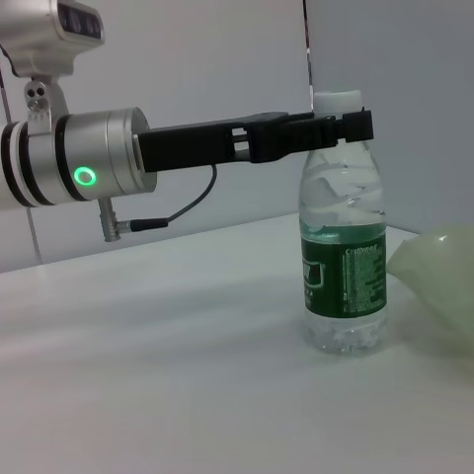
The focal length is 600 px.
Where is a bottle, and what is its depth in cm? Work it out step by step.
Pixel: (343, 221)
Opposite edges: (338, 143), (349, 351)
Size in pixels = sqrt((349 - 338)^2 + (351 - 143)^2) = 208 px
Actual size: about 14.7 cm
Distance = focal length * actual size / size in pixels = 600 * 14.7 / 208 = 42.4 cm
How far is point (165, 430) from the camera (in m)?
0.356
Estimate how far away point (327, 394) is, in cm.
38.0
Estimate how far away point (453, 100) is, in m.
0.632
